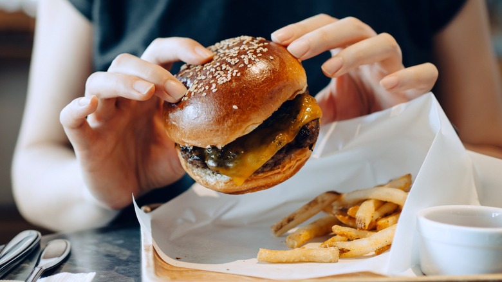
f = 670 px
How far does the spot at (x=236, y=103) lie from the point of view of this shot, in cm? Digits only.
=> 45
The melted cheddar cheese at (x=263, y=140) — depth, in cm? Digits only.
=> 47
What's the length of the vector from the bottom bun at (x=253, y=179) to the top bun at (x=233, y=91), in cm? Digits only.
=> 6
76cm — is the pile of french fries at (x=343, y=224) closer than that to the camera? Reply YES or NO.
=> YES
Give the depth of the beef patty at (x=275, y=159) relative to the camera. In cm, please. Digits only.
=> 47
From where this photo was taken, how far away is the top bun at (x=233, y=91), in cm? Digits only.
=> 45
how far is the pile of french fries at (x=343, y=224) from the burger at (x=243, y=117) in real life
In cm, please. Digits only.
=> 11
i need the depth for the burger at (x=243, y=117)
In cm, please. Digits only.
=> 45
